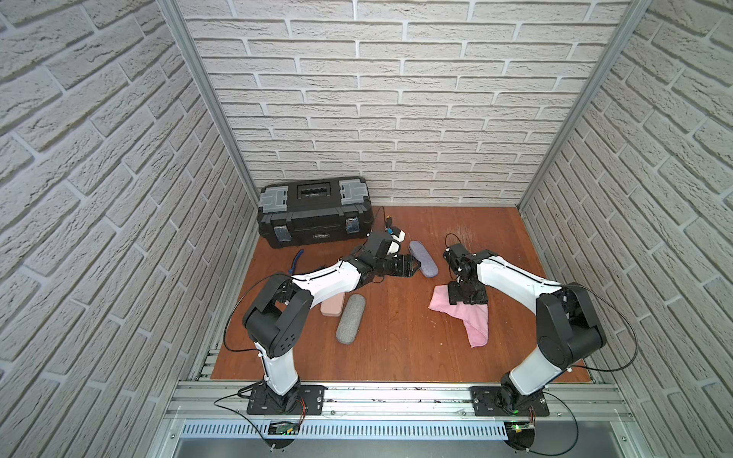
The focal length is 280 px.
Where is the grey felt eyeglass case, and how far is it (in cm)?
(351, 316), 87.2 cm
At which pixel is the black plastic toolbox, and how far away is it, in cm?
(301, 214), 97.2 cm
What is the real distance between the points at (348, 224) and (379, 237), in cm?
31.6
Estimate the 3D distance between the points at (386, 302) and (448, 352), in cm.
24.5
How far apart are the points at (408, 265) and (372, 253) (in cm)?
14.3
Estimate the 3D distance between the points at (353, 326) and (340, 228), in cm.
34.6
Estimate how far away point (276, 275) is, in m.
0.51
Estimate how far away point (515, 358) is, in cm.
83.5
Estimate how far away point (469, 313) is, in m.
0.86
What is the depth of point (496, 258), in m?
0.65
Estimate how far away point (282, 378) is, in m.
0.60
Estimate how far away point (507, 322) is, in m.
0.90
